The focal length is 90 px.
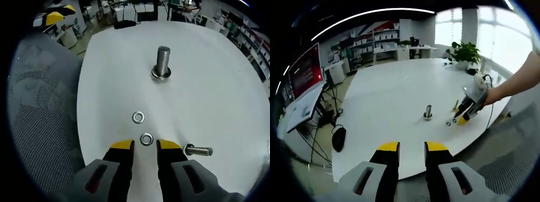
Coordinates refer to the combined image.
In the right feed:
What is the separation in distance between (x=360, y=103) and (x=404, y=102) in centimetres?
24.9

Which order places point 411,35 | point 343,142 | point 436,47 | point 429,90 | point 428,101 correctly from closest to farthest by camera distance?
point 343,142, point 428,101, point 429,90, point 436,47, point 411,35

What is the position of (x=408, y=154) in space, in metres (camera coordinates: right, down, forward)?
(-0.008, 0.162, 0.247)

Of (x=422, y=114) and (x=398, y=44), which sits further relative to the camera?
(x=398, y=44)

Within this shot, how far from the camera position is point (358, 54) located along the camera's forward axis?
12.744 feet

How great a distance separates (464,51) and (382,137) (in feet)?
3.39

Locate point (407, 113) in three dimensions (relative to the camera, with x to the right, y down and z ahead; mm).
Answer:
(-13, 44, 386)

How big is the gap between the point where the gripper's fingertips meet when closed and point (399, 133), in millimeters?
197

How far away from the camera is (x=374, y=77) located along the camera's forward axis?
70.4 cm

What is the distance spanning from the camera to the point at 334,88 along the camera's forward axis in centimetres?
219.4

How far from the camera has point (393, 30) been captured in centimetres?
376.5

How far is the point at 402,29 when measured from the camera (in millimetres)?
3812

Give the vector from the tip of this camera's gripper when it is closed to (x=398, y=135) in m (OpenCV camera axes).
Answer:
(-0.040, 0.064, 0.180)

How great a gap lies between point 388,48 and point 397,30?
250.1 centimetres

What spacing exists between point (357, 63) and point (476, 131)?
5.09 meters

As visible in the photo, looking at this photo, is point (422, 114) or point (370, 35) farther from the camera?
point (370, 35)

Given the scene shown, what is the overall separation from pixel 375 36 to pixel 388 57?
4.971 feet

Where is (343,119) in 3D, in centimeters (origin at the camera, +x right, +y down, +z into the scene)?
(-33.6, 8.6, 35.0)

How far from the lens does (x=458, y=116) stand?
0.36 metres

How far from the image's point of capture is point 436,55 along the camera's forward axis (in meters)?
3.18

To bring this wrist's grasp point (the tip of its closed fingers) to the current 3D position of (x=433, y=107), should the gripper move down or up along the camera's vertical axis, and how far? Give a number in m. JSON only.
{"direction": "up", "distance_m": 0.027}

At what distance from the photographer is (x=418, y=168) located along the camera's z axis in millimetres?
210

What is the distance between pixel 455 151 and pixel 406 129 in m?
0.20

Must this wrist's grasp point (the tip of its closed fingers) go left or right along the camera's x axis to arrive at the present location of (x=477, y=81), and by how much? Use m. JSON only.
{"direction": "right", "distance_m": 0.186}

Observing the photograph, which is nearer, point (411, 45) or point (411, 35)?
point (411, 45)

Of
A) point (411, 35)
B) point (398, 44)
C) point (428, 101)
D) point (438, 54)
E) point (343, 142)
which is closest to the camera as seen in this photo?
point (343, 142)

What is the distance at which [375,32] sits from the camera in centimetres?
357.7
